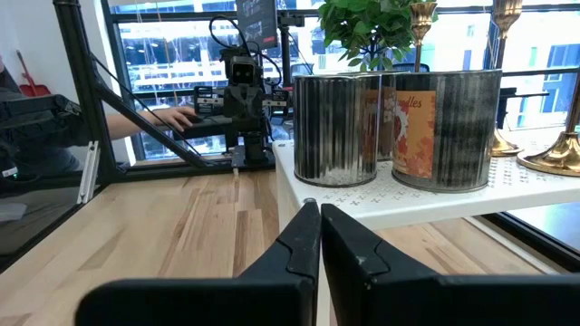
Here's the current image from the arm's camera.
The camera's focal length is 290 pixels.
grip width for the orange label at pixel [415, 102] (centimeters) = 3.2
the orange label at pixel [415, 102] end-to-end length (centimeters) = 6.5
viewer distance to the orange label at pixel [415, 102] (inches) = 8.7
